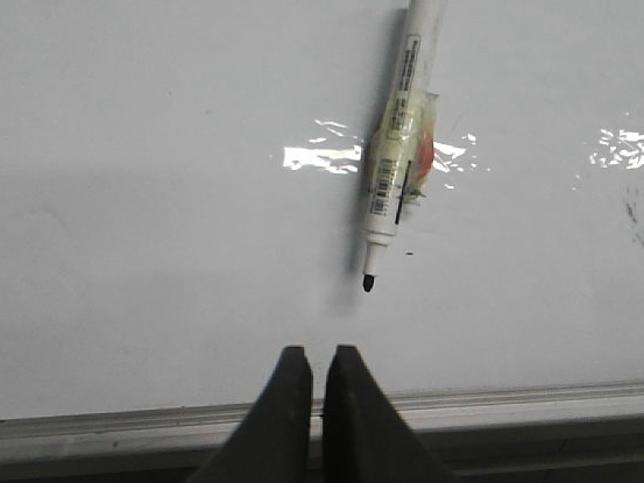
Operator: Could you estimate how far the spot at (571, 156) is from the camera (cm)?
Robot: Around 27.9 centimetres.
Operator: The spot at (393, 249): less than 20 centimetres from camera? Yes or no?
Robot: No.
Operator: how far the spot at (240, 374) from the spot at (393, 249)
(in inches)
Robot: Around 3.6 inches.
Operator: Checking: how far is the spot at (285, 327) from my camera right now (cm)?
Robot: Around 26.9 centimetres.
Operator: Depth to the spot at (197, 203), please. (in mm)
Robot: Around 255 millimetres.
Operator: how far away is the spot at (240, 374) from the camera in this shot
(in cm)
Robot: Around 26.9 centimetres.
